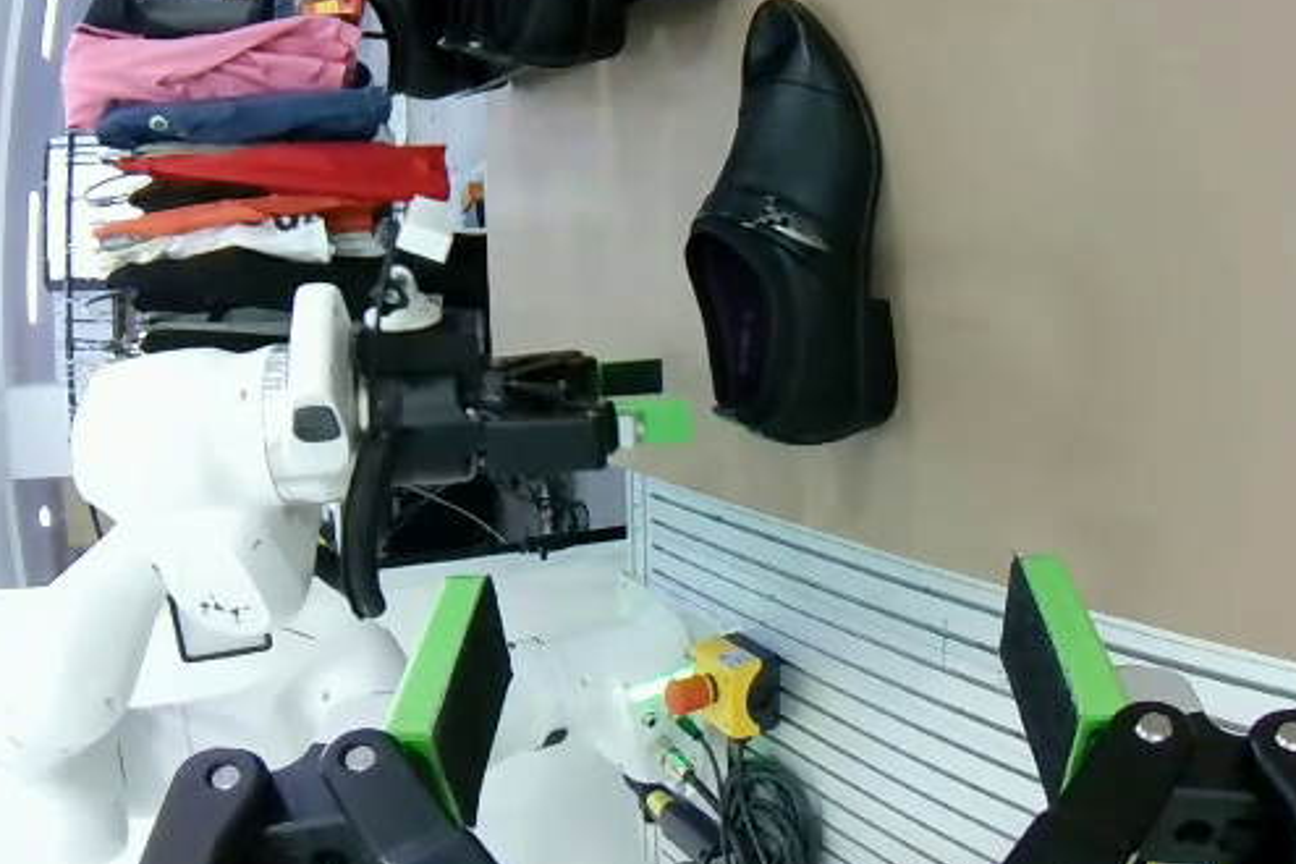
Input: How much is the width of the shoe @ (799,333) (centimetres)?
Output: 10.3 cm, roughly.
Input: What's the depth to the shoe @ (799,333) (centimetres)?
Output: It's roughly 52.0 cm from the lens.
